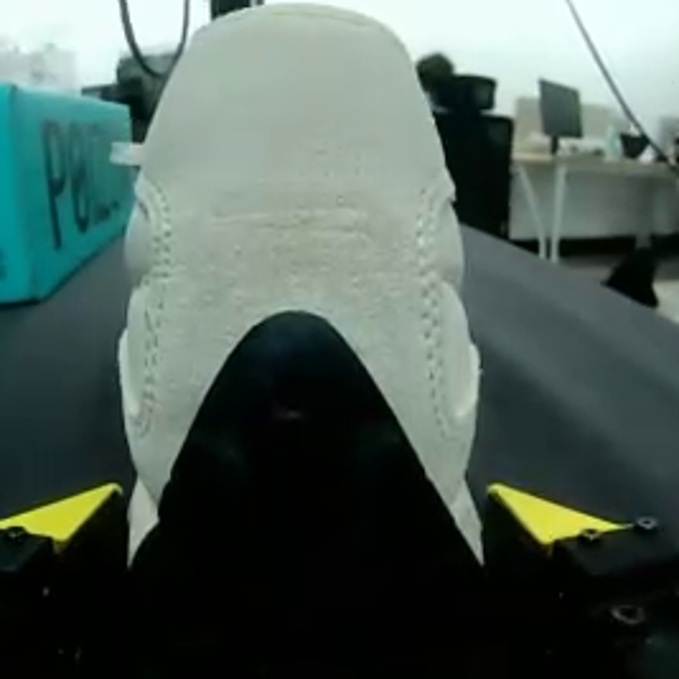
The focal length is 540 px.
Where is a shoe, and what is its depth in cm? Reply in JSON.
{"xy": [291, 186], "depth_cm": 8.9}
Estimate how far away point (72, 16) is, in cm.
275.1
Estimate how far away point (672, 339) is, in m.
0.245
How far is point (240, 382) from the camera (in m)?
0.080
